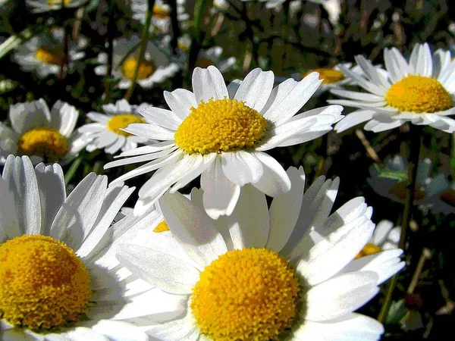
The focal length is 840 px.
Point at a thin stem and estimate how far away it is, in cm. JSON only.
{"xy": [406, 211], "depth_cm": 17.7}
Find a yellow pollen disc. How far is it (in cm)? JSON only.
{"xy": [221, 127], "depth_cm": 14.4}
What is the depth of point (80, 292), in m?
0.14
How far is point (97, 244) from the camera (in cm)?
14.8
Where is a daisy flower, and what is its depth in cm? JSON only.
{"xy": [225, 136], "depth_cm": 14.4}
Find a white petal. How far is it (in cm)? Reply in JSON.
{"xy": [286, 211], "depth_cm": 14.0}
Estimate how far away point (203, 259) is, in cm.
13.8
